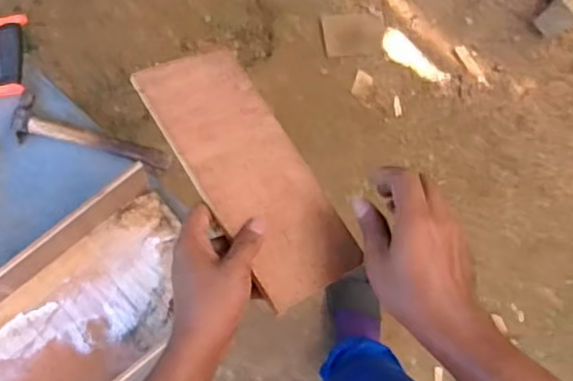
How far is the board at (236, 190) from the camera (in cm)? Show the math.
Opposite edges: (179, 58), (322, 291)
Real span ~ 25.8 cm
Span in the image = sqrt((322 - 179)**2 + (291 - 58)**2) = 273 px
Focal length ~ 630 px
Distance from the camera = focal length * real span / span in the image = 630 * 25.8 / 273 = 59.5 cm
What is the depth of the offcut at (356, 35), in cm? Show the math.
Opposite edges: (320, 31), (385, 31)
Real span ~ 16.4 cm
Span in the image = 385 - 320 = 65 px
Distance from the camera = focal length * real span / span in the image = 630 * 16.4 / 65 = 159.0 cm
